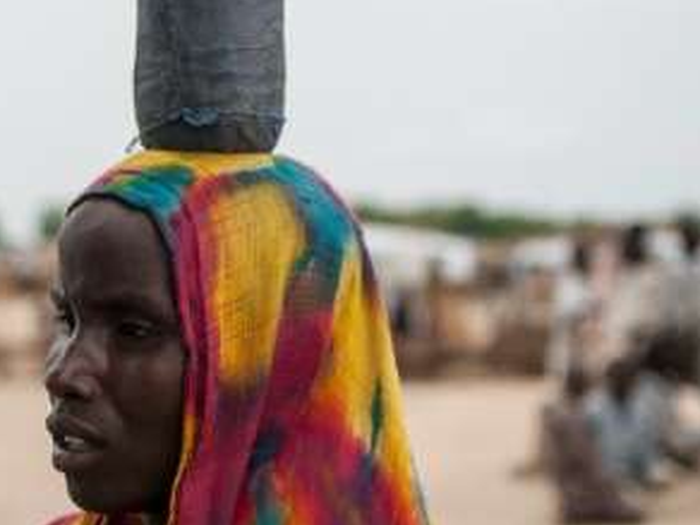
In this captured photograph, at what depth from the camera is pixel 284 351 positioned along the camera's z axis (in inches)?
61.5

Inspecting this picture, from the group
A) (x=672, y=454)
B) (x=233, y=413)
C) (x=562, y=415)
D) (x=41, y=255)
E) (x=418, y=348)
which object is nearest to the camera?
(x=233, y=413)

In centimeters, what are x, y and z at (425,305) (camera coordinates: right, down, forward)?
(126, 73, 2127)

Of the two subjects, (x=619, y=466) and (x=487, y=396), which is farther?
(x=487, y=396)

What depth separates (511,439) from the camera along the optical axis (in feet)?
45.7

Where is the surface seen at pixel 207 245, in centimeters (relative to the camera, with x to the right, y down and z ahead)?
(-18, -2, 154)

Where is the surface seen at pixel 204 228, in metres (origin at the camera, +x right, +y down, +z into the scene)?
(-0.19, -0.04, 1.55)

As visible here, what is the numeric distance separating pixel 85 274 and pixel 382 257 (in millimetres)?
18517

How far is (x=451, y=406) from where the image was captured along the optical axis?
16823mm

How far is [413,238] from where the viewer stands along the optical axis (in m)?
22.5

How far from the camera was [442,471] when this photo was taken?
11823mm

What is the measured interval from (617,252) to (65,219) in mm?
12417

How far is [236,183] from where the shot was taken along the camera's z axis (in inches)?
63.9

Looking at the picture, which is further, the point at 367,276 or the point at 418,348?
the point at 418,348

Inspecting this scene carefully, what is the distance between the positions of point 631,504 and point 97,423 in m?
8.88

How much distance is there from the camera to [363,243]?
171 cm

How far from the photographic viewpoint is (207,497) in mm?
1520

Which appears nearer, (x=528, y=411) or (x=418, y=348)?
(x=528, y=411)

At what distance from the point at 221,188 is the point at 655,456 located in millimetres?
10071

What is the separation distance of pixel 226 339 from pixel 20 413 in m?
14.6

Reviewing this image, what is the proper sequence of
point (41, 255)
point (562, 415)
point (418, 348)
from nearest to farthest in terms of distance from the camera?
point (562, 415) → point (418, 348) → point (41, 255)

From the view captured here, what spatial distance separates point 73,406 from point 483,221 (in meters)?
59.8

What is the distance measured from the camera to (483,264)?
28396 millimetres
